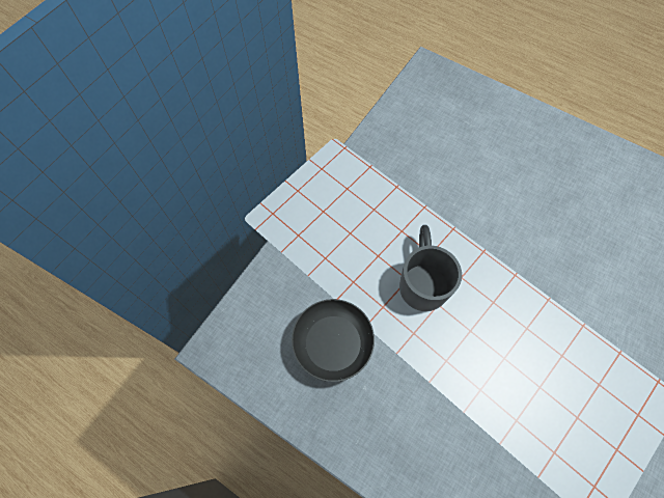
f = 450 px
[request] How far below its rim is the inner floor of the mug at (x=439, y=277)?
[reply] 5.3 cm
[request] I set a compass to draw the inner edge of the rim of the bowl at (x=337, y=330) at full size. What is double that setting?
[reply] 10.1 cm
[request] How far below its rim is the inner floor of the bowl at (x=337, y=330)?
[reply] 2.5 cm
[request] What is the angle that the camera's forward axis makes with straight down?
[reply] 24 degrees
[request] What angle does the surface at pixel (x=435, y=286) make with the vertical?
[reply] 90 degrees
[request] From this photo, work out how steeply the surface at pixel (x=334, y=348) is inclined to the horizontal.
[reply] 0 degrees
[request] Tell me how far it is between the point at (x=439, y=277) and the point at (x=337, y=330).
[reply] 15.9 cm
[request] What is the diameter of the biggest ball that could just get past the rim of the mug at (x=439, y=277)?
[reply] 6.5 cm
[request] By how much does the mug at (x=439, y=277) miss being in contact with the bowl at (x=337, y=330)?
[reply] 6.0 cm
